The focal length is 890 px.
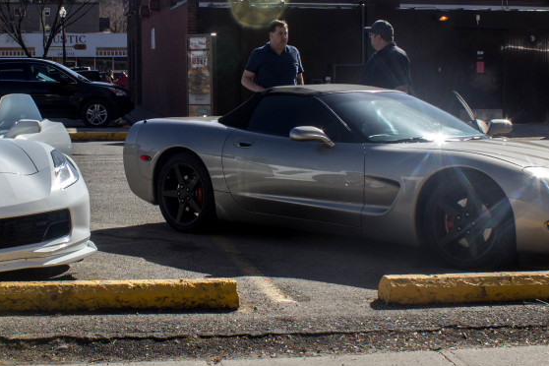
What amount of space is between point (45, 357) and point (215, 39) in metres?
17.7

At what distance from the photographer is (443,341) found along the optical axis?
434cm

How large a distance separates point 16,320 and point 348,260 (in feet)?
8.58

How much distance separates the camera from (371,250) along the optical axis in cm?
662

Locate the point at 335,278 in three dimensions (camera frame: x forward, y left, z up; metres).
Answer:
(5.67, -0.37, -0.59)

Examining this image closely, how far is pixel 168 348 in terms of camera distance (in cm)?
414

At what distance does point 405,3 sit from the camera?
88.2ft

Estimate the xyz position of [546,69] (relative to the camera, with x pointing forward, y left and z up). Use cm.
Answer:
(2298, -671, 285)

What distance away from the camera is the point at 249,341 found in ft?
13.9

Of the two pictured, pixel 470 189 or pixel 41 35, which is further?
pixel 41 35

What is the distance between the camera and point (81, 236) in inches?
211

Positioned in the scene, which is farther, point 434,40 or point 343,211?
point 434,40

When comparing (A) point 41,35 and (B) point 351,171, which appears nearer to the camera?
(B) point 351,171

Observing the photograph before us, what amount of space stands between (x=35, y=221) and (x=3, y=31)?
61.5 metres

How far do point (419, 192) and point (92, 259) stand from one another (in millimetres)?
2230

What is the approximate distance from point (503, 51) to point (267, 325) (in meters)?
19.7

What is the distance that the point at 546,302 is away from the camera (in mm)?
5001

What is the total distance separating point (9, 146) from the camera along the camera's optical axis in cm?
554

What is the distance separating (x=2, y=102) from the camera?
7258 millimetres

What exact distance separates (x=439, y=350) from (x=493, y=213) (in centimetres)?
172

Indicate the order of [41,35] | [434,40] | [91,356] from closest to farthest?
[91,356] → [434,40] → [41,35]

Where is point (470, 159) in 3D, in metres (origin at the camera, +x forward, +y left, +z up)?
(5.88, -1.24, 0.15)

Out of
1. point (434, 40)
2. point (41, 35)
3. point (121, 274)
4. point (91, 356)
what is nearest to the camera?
point (91, 356)
